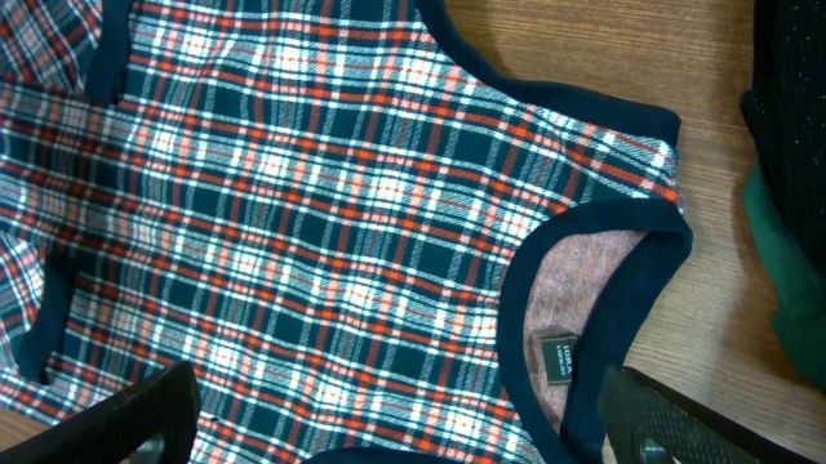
### Are my fingertips within 9 centimeters of the plaid at <291, 206>?
(a) Yes
(b) No
(b) No

### Where's the green fabric at <798, 281> relative to the claw, left or right?
(a) left
(b) right
(b) right

### The green fabric at <798, 281>: how far in front of the fingers, along the direction the hand points?
(a) 22.7 centimeters
(b) 12.6 centimeters
(c) 74.0 centimeters
(d) 41.0 centimeters
(b) 12.6 centimeters

